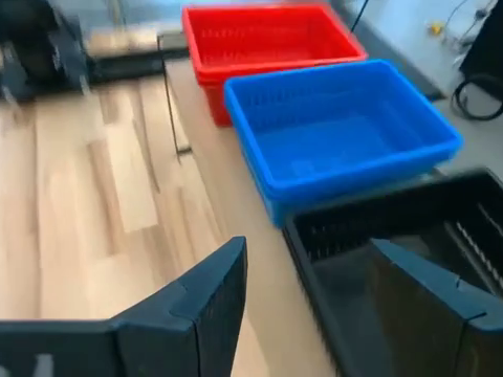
the red basket at (249, 40) is the destination; in depth from the camera, the black basket at (454, 218) goes farther
Sliding the black basket at (454, 218) over to the red basket at (249, 40) would move it in the image in this vertical direction: up.
The side of the image the black basket at (454, 218) must move toward to reach the blue basket at (342, 131) is the left.
In image terms, to be aligned with the gripper, the red basket at (249, 40) must travel to the right.
